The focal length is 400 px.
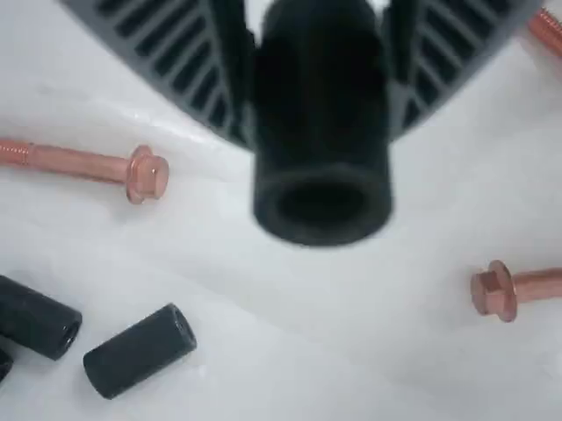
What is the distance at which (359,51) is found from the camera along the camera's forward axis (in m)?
0.087

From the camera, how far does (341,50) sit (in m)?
0.086

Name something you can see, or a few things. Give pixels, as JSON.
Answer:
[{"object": "black sleeve", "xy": [322, 194]}]

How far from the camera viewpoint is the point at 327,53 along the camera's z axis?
0.283 ft
